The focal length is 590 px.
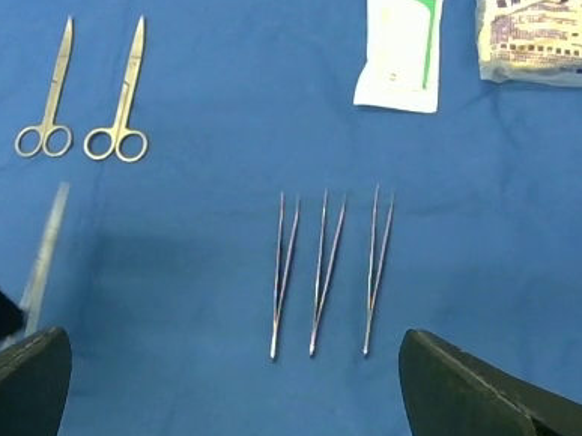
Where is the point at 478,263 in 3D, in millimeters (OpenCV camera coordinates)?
(124, 31, 403)

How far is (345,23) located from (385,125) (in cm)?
9.7

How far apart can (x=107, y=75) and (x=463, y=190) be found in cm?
30.1

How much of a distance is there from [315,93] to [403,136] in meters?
0.08

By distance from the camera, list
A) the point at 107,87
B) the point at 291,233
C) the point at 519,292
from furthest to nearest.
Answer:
the point at 107,87
the point at 291,233
the point at 519,292

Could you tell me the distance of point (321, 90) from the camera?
466 mm

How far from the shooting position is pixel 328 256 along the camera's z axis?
41.8 cm

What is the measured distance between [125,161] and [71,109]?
0.247 feet

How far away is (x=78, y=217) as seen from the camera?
45.1 centimetres

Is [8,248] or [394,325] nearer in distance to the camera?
[394,325]

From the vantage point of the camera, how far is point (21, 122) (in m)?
0.49

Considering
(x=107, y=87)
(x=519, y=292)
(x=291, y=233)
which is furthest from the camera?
(x=107, y=87)

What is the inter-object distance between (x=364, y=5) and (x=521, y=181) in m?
0.19

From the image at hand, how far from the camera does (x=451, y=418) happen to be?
112 millimetres

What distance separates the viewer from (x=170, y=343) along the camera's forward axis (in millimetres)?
407

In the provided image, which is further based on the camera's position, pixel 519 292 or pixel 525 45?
pixel 525 45

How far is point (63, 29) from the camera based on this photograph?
1.707 feet

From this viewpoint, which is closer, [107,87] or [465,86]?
[465,86]

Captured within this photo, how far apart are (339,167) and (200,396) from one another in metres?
0.19

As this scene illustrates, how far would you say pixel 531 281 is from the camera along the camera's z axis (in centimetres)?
39.6

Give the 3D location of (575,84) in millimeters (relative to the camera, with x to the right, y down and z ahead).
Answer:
(197, -92, 439)

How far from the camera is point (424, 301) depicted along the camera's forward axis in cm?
39.9

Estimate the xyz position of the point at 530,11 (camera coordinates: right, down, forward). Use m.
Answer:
(0.168, -0.145, 0.444)
